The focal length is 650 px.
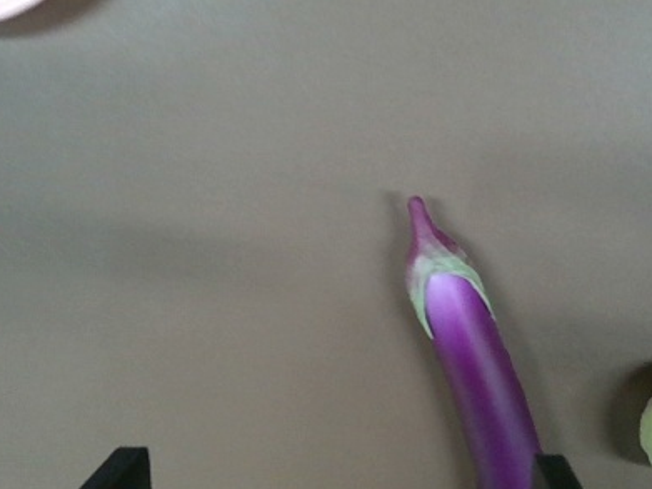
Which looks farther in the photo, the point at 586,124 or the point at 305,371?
the point at 305,371

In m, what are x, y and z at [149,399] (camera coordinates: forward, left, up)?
(0.403, 0.107, -0.094)

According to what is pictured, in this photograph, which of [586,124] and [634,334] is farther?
[634,334]

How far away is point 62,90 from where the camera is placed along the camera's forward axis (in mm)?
357

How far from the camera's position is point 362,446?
394mm

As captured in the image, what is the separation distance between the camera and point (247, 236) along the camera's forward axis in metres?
0.367

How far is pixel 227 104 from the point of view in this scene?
348mm

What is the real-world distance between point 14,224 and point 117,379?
0.108 metres

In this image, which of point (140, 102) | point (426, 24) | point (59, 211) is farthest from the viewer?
point (59, 211)

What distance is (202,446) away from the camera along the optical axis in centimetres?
40.7

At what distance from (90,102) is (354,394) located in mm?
220

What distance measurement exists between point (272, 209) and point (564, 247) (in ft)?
0.532

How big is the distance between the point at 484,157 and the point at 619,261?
9.6 cm

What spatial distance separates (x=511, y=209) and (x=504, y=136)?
0.040 m

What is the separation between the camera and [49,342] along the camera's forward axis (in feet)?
1.313

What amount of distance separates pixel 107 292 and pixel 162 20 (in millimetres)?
156

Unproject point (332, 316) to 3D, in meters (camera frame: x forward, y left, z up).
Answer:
(0.374, -0.004, -0.041)

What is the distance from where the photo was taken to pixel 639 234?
33.9cm

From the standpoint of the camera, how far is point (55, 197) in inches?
14.75

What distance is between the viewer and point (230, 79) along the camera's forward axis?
34.4 centimetres

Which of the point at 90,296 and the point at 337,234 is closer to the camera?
the point at 337,234

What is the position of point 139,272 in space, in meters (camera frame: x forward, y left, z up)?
(0.381, 0.106, -0.016)

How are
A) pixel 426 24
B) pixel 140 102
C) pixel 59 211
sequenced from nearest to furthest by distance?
pixel 426 24
pixel 140 102
pixel 59 211
